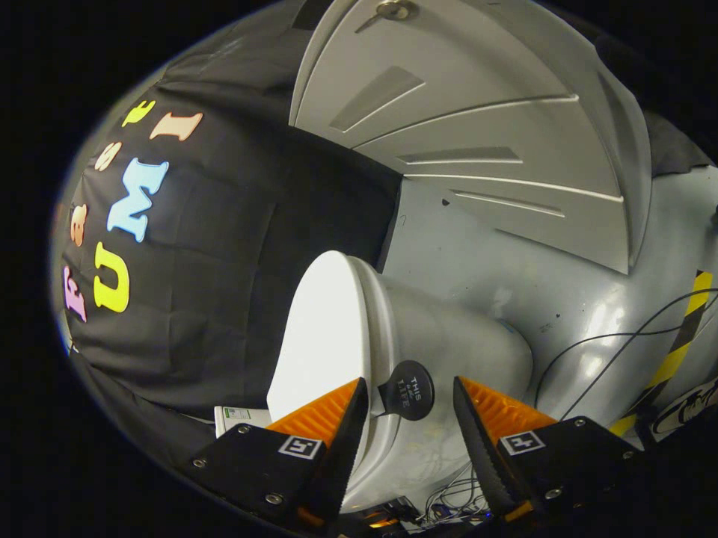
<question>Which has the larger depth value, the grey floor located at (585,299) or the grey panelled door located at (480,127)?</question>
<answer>The more distant is the grey floor.</answer>
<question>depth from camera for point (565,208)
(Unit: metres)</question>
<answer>Somewhere near 0.181 metres.</answer>
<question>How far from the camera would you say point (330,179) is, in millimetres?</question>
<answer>It's roughly 971 millimetres from the lens.</answer>
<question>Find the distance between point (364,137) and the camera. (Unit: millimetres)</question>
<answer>About 286 millimetres from the camera.</answer>
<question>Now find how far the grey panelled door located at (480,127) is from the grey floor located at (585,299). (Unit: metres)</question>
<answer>That's roughly 0.422 metres.</answer>
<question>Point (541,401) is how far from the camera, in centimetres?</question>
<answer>Close to 32.9 centimetres.</answer>
